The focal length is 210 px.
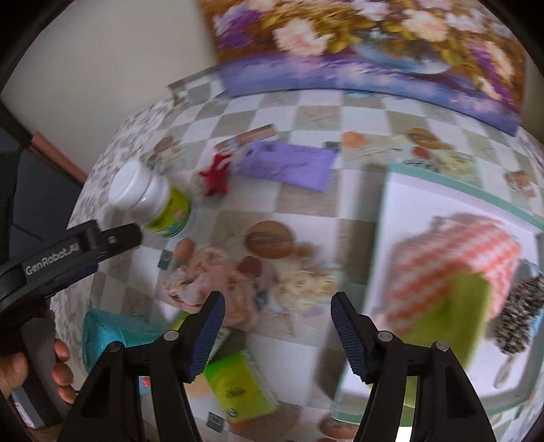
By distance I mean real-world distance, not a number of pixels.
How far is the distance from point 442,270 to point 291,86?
34.1cm

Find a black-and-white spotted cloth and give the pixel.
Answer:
[520, 316]

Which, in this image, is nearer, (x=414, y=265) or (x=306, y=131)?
(x=414, y=265)

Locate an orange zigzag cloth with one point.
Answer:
(456, 262)

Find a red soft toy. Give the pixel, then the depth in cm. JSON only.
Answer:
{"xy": [216, 173], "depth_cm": 23.3}

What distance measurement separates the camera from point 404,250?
16.5cm

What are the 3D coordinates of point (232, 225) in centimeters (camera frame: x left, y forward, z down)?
(4.8, 22.7, -1.5)

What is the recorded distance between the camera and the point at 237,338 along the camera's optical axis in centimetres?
18.5

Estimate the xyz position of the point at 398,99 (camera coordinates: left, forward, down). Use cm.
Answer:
(-19.6, 23.4, -22.2)

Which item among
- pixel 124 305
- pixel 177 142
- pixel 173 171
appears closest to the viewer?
pixel 124 305

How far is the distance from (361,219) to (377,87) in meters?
0.24

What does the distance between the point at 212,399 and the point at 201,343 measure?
0.519 ft

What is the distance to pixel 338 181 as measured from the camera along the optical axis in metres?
0.21

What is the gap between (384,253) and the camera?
174 millimetres

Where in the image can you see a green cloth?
(452, 313)

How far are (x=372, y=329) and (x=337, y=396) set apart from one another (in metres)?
0.10

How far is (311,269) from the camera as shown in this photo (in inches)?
7.49

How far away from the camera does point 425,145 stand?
0.20 m

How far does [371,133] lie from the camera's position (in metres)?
0.22

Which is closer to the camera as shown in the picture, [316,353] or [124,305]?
[316,353]

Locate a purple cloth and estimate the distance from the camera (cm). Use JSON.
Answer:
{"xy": [289, 165], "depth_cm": 21.8}

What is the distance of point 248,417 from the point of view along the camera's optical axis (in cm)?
13.4
